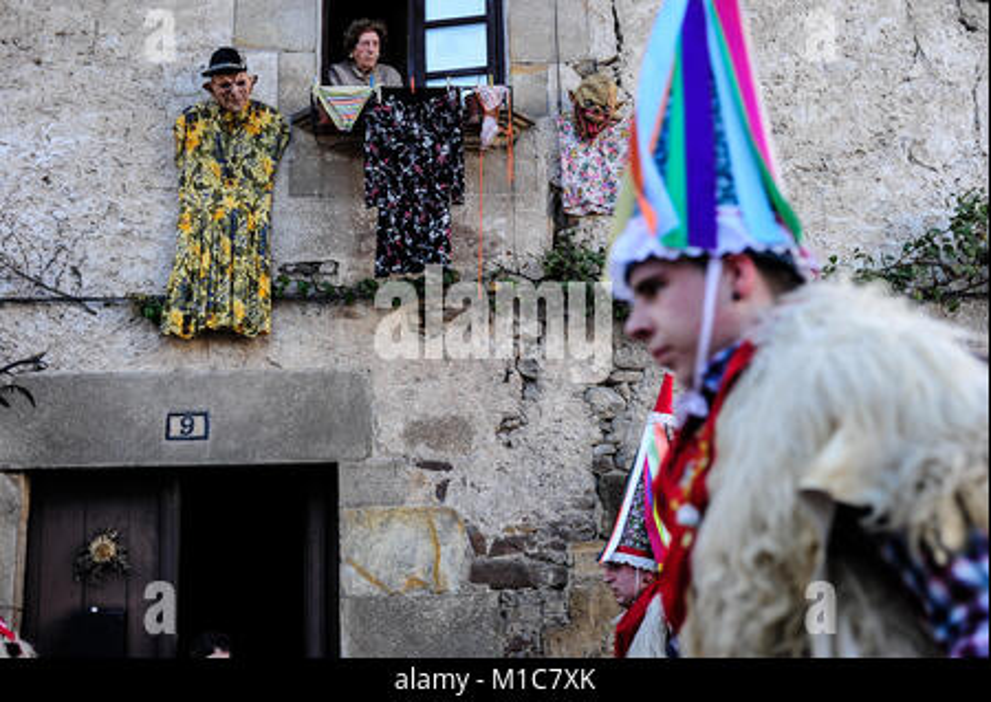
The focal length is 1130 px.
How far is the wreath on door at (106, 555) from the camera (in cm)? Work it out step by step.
Opposite edges: (74, 562), (130, 563)
True span ≈ 26.6 cm
Span in the image = √((130 − 74)² + (563 − 562)²) = 56 px
Depth = focal length × true span / span in the image = 1130 × 26.6 / 56 = 536.8 cm
